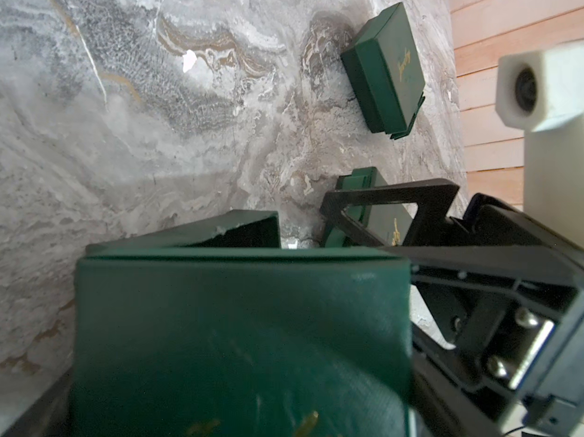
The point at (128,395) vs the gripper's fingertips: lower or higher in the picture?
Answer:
lower
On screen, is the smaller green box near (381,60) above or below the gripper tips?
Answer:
above
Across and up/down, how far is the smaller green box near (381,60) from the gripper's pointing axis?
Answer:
right: 10.8 cm, then up: 5.0 cm
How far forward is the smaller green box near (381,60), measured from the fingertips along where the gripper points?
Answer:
20.7 cm
